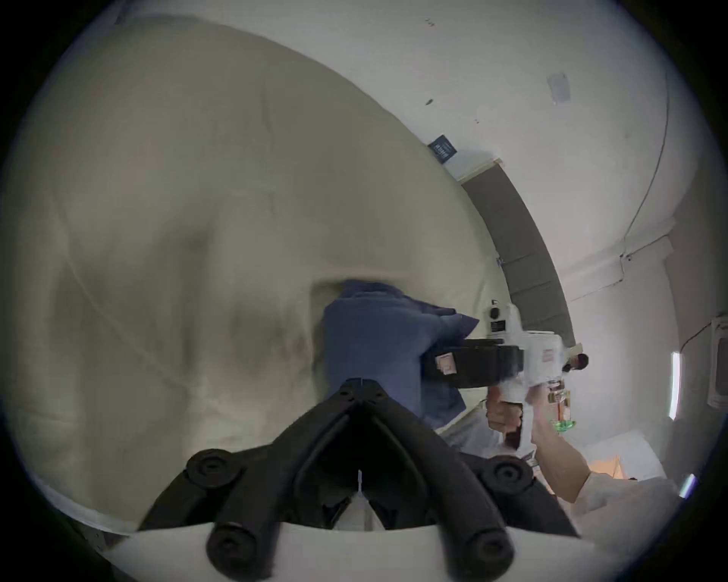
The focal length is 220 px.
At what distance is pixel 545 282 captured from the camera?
2.617 feet

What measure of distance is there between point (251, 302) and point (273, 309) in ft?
0.058

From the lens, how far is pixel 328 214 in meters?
0.227

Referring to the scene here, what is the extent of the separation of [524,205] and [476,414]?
109.7 centimetres

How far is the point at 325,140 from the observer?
11.01 inches

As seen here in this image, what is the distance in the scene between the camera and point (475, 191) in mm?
1112

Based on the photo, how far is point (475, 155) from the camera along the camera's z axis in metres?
1.059

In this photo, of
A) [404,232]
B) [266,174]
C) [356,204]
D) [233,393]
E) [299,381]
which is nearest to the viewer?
[233,393]

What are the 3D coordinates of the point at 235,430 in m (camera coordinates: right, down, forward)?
(-0.085, 0.091, 0.106)

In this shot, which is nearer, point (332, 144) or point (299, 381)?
point (299, 381)

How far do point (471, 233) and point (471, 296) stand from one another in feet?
1.233

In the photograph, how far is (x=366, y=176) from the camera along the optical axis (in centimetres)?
32.2

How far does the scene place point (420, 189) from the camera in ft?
1.640

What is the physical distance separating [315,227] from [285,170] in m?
0.077

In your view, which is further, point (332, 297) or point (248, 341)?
point (332, 297)

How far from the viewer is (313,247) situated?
0.197m

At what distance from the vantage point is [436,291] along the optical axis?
359mm

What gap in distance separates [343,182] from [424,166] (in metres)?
0.545

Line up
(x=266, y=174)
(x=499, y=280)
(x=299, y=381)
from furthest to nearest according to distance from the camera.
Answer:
(x=499, y=280), (x=266, y=174), (x=299, y=381)

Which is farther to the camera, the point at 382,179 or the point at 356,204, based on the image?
the point at 382,179

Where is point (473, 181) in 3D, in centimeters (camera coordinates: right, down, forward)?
(68.4, -69.8, 112.9)

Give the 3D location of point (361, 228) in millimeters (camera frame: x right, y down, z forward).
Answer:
(-3, -79, 261)

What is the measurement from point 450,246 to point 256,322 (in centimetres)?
48.7
